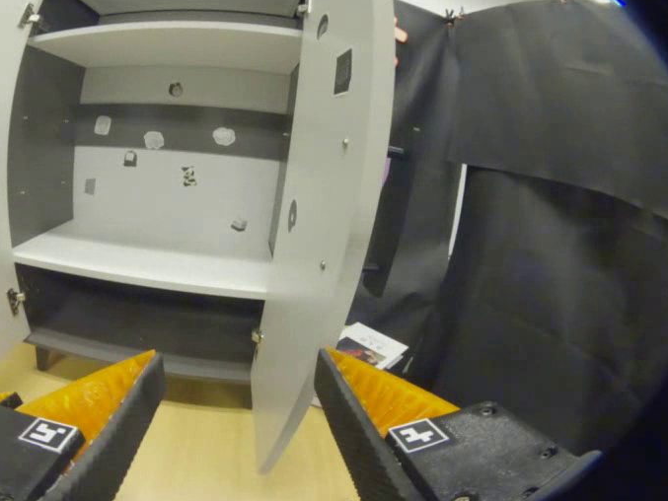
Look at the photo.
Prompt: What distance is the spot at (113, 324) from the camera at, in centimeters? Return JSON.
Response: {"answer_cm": 54.6}

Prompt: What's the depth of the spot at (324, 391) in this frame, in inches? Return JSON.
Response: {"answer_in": 5.7}

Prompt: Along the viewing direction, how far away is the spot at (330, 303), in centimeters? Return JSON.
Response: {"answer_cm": 22.3}

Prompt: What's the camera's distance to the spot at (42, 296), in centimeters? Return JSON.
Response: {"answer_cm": 44.5}

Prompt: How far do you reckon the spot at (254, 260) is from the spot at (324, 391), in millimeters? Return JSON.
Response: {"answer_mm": 506}

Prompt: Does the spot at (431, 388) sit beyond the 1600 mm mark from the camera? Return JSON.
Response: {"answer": false}

